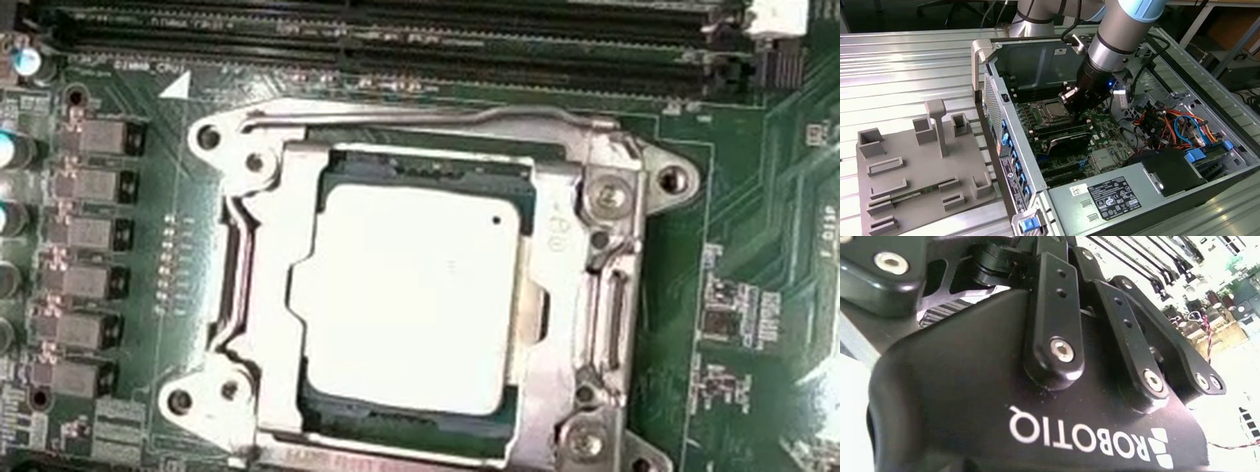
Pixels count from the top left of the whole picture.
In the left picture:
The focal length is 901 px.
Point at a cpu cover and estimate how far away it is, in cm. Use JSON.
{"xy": [603, 294], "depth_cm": 16.8}
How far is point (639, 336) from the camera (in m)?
0.172
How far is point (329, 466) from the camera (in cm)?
18.0
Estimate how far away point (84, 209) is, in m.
0.194
